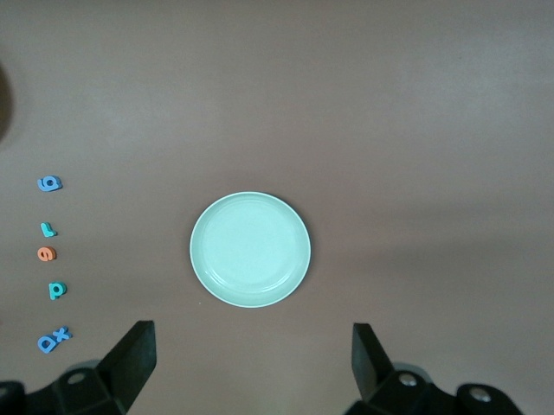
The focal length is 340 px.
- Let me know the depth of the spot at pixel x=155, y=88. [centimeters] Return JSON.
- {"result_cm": 53.1}
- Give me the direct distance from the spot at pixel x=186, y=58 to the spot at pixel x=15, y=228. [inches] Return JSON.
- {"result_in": 16.6}
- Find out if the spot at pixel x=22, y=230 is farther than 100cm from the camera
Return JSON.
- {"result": false}
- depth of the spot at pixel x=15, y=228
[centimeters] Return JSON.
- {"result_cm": 58.0}
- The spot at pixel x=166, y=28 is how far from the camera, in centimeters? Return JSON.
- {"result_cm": 51.4}
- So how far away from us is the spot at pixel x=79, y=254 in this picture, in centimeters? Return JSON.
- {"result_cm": 58.7}
